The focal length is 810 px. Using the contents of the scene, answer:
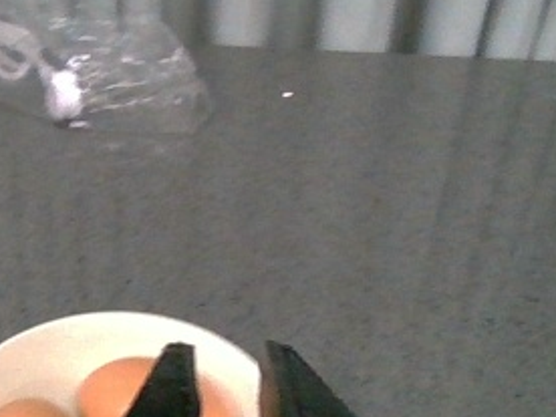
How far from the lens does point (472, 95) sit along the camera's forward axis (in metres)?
0.617

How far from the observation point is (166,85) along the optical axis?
0.522 m

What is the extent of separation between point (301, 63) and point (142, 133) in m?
0.177

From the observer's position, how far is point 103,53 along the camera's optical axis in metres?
0.509

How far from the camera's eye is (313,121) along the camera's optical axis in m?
0.560

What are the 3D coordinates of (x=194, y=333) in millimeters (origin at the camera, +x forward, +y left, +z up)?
(297, 31, -46)

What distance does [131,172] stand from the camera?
47.8 cm

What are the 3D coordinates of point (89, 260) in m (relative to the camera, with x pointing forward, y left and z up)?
(0.402, 0.096, -0.027)

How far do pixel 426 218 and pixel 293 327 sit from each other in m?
0.129

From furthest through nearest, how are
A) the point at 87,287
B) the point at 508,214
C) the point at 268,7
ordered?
1. the point at 268,7
2. the point at 508,214
3. the point at 87,287

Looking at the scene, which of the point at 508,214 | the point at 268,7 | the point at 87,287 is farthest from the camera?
the point at 268,7

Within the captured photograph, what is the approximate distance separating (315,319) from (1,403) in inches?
6.38

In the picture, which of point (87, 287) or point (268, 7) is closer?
point (87, 287)

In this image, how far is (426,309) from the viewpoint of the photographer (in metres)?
0.402

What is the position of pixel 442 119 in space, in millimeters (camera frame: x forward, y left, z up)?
(581, -111, 62)

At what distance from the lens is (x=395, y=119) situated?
57.4 cm

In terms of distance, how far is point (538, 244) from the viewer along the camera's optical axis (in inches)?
18.13

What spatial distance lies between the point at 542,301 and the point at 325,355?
0.121 meters

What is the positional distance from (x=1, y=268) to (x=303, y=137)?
22.9 cm

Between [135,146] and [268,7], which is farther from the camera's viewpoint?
[268,7]

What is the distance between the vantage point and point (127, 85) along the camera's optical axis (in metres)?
0.512

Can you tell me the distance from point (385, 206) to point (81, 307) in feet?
0.628
